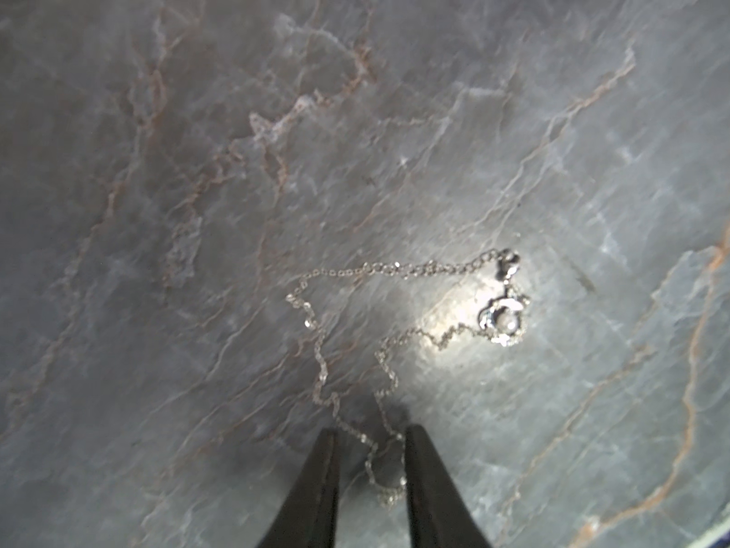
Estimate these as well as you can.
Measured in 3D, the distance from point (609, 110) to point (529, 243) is 4.4 cm.
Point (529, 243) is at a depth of 9.5 cm.
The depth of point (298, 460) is 9.8 cm.
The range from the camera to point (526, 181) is 9.3 cm.
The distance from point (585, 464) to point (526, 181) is 9.3 cm.
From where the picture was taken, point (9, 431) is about 9.1 cm away.
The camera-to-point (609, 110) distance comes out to 9.2 cm.
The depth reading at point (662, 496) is 11.1 cm.
